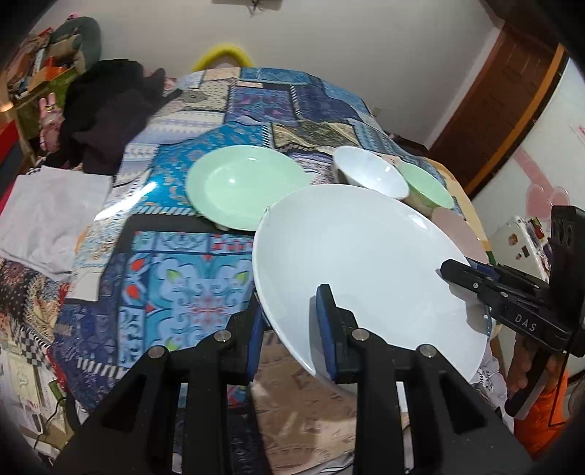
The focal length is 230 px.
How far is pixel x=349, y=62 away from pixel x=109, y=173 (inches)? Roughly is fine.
About 61 inches apart.

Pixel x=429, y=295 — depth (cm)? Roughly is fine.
I'd estimate 15 centimeters.

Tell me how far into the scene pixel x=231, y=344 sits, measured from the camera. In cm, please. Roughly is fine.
Depth: 7 centimeters.

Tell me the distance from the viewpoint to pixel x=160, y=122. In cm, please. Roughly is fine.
39 centimeters.

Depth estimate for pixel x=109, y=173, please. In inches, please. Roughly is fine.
Roughly 14 inches.

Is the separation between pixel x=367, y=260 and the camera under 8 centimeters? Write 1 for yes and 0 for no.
0

